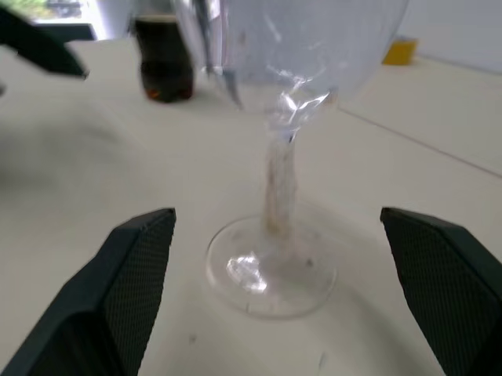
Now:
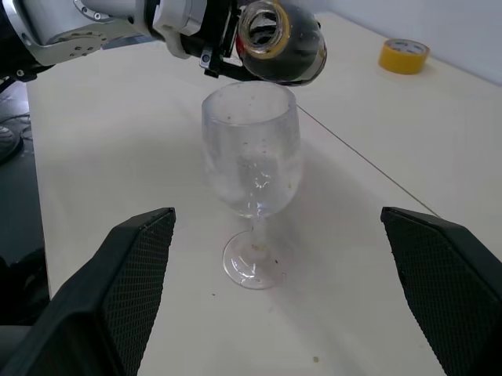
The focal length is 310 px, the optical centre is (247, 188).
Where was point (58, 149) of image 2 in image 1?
out of view
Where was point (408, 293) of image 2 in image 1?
on the gripper
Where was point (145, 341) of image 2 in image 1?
on the gripper
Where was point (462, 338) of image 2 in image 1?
on the gripper
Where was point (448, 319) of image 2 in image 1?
on the gripper
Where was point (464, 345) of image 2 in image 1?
on the gripper
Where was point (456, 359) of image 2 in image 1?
on the gripper
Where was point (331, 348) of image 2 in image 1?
out of view
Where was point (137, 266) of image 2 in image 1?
on the gripper
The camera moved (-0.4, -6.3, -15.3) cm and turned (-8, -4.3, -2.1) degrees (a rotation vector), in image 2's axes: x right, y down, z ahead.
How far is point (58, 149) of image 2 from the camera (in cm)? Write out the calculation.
Same point in image 1: out of view, so can't triangulate
Estimated depth ≈ 41.7 cm
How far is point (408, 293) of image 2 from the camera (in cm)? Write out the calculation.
Same point in image 1: it moves with the camera, so can't triangulate
Estimated depth ≈ 8.7 cm
